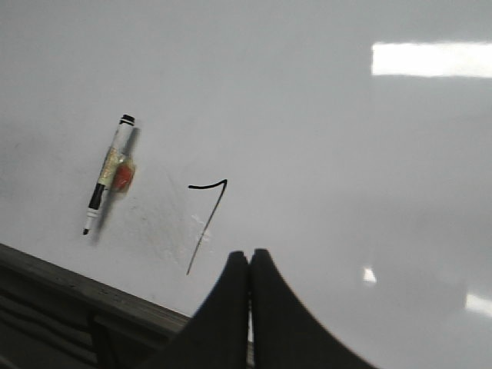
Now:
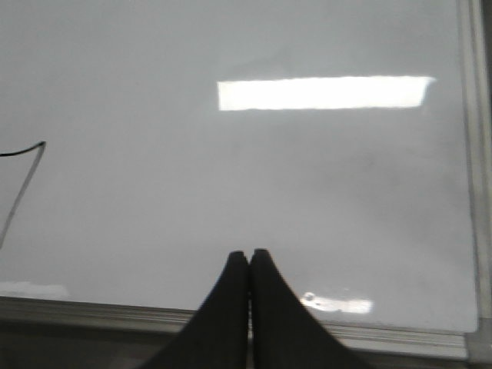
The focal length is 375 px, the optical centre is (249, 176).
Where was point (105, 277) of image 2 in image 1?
hidden
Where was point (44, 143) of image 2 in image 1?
[226, 180]
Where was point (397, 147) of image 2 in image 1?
out of view
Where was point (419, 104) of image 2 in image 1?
out of view
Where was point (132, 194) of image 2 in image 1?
[306, 249]
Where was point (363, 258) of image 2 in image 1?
out of view
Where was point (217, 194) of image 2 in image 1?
[397, 269]
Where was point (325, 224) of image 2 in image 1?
out of view
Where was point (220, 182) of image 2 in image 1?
[402, 256]
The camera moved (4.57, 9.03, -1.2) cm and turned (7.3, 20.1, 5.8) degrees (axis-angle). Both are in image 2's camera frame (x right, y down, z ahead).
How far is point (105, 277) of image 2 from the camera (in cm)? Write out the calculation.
In image 1: hidden, so can't triangulate
Depth ~ 31.4 cm
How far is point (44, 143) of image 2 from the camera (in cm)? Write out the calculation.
In image 1: (226, 180)
Lens distortion: small
Without the rotation = (226, 180) rotated by (-7.3, -20.1, -5.8) degrees = (87, 241)
Shift in y = 241 - 143 = 98 px
Pixels from centre = 241 - 176 = 65 px
Depth = (focal length * move down - pixels from centre * move ahead) / shift = (375 * 9.03 - 65 * (-1.2)) / 98 = (3386.25 - (-78)) / 98 = 3464.25 / 98 = 35.3 cm
